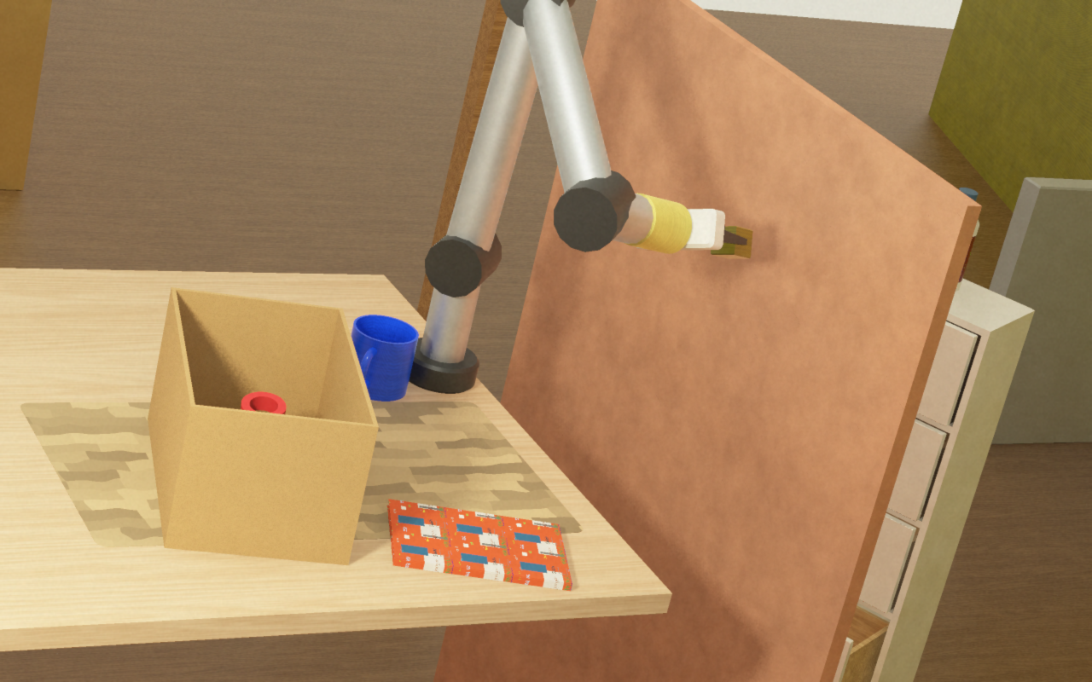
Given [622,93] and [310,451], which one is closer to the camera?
[310,451]

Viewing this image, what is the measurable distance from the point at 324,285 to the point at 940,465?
104.8 centimetres

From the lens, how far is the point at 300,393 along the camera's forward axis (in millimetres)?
2962

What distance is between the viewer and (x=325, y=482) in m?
2.68

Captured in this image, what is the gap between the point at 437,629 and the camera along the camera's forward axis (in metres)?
4.31

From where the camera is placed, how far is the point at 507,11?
9.839 feet

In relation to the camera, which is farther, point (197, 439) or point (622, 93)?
point (622, 93)

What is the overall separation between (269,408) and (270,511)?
6.67 inches

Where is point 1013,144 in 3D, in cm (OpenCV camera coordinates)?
(133.6, -56.1, 720.1)

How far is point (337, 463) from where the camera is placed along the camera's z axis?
267.5 cm

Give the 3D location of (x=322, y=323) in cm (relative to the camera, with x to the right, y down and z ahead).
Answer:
(-26.0, -2.0, 292.8)

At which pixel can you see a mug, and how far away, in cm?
[385, 355], 310.0 cm

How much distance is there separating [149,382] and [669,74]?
2.622ft

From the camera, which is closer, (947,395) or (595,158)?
(595,158)

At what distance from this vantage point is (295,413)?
2972 millimetres

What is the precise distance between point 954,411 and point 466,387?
0.97 metres

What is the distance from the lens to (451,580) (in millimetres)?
2755

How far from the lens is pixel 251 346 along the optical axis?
9.589ft
